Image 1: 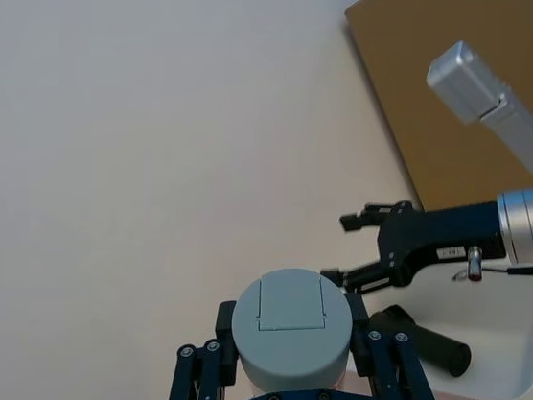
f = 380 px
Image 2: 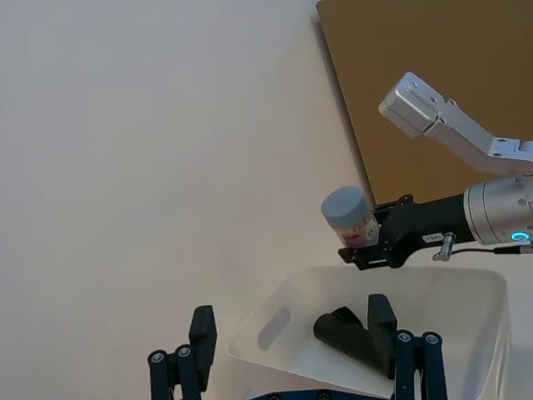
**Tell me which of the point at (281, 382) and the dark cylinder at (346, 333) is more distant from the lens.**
The dark cylinder at (346, 333).

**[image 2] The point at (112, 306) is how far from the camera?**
~42.4 cm.

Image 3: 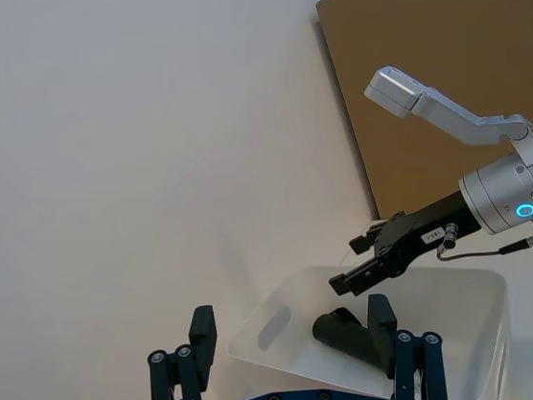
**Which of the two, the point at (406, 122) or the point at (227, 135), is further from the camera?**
The point at (406, 122).

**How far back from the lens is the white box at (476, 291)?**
~45.6 cm.

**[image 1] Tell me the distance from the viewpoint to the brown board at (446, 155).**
~82.9 cm.

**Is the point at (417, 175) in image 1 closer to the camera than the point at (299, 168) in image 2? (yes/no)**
No.

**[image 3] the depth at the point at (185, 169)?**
~51.7 cm.

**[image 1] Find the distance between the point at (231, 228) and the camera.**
~54.8 cm.

